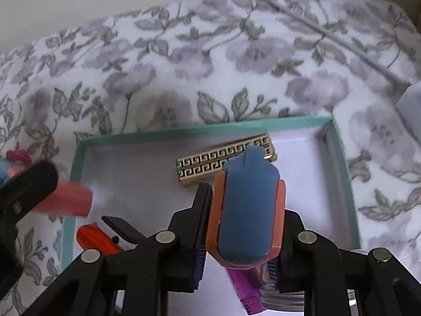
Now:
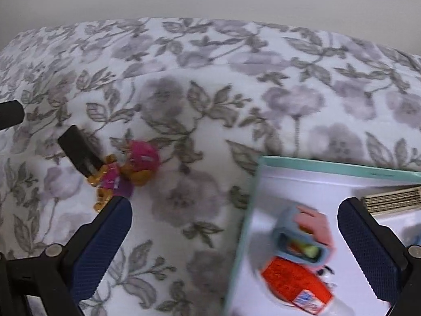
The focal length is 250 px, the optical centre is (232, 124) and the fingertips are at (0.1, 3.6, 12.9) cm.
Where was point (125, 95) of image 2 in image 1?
[16, 115]
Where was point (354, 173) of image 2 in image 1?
[164, 137]
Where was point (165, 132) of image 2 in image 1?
[38, 137]
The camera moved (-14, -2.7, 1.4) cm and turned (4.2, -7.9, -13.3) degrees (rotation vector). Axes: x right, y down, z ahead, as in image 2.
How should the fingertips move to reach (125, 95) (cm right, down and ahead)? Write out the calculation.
Match in image 1: (16, 115)
Lens distortion: too large to triangulate
Depth ≈ 30.5 cm
Right of the camera ≈ -14.1 cm
Down from the camera ≈ -3.8 cm
From the fingertips = (right, down, depth) − fingertips = (-14.1, -3.8, 30.5) − (0.1, 3.6, 12.9) = (-14.2, -7.4, 17.6) cm
Between the fingers? no
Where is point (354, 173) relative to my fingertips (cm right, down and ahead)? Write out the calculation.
Match in image 1: (164, 137)
Lens distortion: too large to triangulate
Depth ≈ 19.8 cm
Right of the camera ≈ 10.6 cm
Down from the camera ≈ 4.2 cm
From the fingertips = (right, down, depth) − fingertips = (10.6, 4.2, 19.8) − (0.1, 3.6, 12.9) = (10.5, 0.6, 6.9) cm
Between the fingers? no
